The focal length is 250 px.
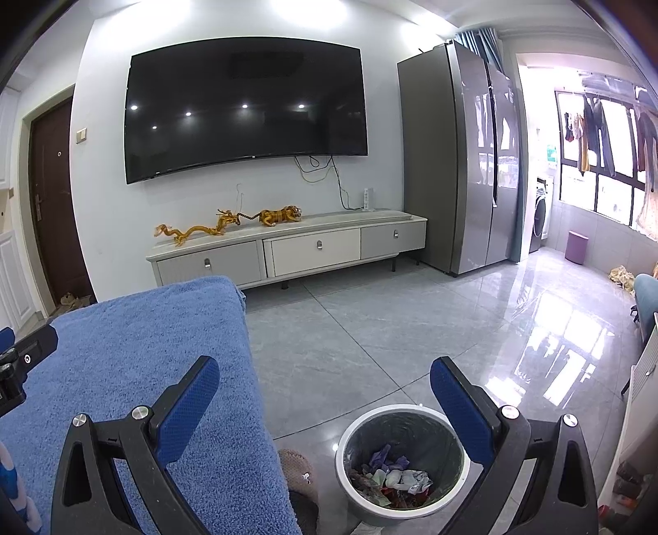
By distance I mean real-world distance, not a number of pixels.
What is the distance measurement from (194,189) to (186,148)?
0.851 ft

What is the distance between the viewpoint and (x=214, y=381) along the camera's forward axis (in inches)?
4.08

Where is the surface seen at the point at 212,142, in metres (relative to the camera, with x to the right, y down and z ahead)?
(-0.638, -0.817, 1.164)

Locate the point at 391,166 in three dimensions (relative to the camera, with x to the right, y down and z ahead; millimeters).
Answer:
(520, -936, 1774)

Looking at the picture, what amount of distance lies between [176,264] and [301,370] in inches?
32.28

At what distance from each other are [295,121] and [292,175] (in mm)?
363

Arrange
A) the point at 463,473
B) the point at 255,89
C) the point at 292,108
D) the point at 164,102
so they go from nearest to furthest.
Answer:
the point at 463,473 → the point at 164,102 → the point at 255,89 → the point at 292,108

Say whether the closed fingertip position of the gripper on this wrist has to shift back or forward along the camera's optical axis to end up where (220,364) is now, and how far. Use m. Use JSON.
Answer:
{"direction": "forward", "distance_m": 0.177}

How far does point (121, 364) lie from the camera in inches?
11.26

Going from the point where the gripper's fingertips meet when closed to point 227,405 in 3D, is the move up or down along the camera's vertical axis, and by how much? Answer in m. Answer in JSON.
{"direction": "down", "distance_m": 0.096}

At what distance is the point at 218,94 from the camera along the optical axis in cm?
104.2

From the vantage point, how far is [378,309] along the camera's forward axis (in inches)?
52.42

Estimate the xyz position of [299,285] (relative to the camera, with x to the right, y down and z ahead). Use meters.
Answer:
(-0.163, -0.005, 1.610)

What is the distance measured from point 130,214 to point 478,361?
1992mm

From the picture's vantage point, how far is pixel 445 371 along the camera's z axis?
92 millimetres

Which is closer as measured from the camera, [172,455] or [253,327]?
[172,455]

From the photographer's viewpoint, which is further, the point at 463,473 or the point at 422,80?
the point at 422,80

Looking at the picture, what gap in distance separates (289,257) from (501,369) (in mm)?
1218

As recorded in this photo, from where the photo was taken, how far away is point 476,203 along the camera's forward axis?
144.2cm

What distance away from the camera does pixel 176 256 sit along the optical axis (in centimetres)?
111.6

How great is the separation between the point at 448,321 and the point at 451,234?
0.71 m

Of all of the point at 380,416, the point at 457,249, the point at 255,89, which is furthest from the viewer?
the point at 457,249

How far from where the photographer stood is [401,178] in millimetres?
1851

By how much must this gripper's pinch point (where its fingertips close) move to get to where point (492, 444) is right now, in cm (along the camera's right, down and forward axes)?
(5.2, 1.3, -7.4)

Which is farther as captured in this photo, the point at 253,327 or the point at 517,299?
the point at 517,299

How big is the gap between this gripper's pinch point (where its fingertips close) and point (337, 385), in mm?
805

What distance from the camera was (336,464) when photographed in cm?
35.7
